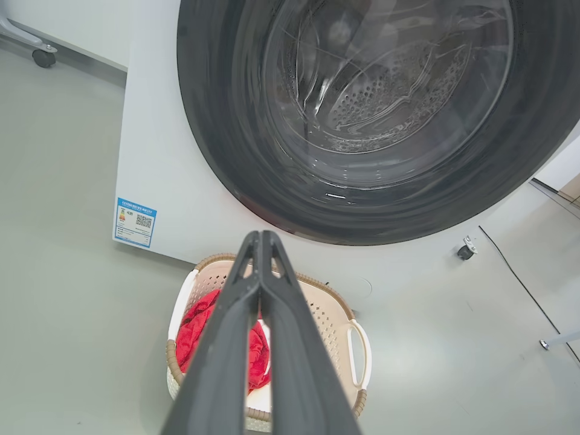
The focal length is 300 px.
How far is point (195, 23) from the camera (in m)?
0.31
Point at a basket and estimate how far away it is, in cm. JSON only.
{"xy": [336, 324], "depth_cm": 54.2}
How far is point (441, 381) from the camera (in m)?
0.75
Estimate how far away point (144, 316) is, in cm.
53.6
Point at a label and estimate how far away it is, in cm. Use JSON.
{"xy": [135, 216], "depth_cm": 53.5}
